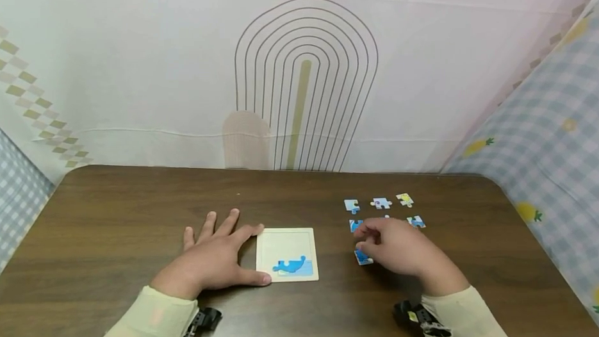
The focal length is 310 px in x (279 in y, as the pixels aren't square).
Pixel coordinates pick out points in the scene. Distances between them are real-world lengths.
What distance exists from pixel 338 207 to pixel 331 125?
19.8 cm

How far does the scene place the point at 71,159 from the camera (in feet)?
2.082

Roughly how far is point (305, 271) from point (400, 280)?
17.3 cm

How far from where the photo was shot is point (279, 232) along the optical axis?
0.608 meters

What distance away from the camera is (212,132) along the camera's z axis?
615mm

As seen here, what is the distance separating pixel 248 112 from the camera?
577mm

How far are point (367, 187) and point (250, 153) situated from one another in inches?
11.17

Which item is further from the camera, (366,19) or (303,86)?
(303,86)

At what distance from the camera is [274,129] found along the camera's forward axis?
2.027 ft

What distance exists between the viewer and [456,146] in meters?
0.703

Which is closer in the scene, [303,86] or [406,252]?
[406,252]

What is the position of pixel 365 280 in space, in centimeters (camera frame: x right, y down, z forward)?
(12.0, 22.2, 56.6)

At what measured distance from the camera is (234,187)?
2.225 ft

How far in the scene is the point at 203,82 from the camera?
20.39 inches

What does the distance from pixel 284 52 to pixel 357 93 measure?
15.7 cm

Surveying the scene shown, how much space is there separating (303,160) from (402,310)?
0.379 m

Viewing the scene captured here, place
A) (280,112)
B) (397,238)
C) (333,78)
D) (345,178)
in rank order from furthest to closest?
(345,178) → (280,112) → (333,78) → (397,238)

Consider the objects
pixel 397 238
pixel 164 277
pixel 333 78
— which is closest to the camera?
pixel 164 277

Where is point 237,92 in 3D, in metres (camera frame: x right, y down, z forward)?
(-0.111, -0.151, 0.538)

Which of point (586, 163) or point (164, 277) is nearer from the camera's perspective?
point (164, 277)

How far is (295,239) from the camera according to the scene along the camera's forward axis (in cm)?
60.4

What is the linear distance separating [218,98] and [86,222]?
0.340 meters

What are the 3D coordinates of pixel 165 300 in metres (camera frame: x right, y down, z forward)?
(-0.169, 0.184, 0.407)
